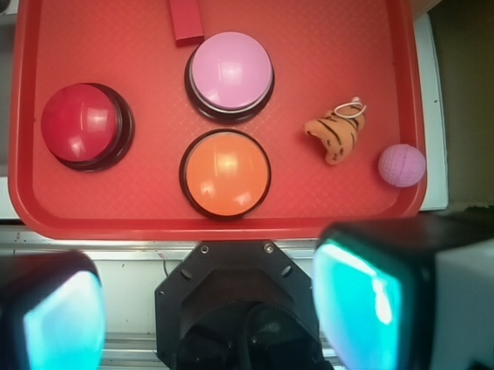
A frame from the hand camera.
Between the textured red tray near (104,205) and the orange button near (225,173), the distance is 0.125 m.
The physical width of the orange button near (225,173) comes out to 0.080 m.
